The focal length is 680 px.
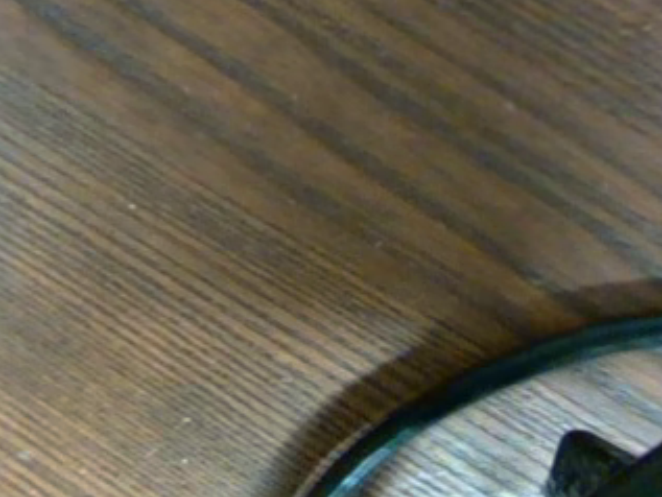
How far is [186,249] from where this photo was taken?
118mm

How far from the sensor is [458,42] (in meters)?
0.114

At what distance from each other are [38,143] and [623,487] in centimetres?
10.2

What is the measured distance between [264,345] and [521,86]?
61mm

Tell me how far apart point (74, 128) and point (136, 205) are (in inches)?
0.70

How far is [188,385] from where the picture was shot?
12.2 centimetres

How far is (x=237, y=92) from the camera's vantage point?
11.4 cm

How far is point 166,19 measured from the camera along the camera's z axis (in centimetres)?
11.2

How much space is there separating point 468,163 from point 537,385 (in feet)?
0.129

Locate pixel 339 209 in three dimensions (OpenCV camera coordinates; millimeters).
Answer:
(1, -7, 117)

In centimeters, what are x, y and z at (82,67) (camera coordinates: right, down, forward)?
(-4.4, -3.2, 11.3)

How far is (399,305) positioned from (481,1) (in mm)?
52

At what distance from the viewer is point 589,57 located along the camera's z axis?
114 mm

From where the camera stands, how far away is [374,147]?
11.6 centimetres

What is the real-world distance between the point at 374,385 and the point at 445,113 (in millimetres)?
48

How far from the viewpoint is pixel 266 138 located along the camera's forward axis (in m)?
0.115

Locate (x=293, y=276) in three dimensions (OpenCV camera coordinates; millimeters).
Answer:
(-7, 5, 119)

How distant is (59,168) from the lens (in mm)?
116
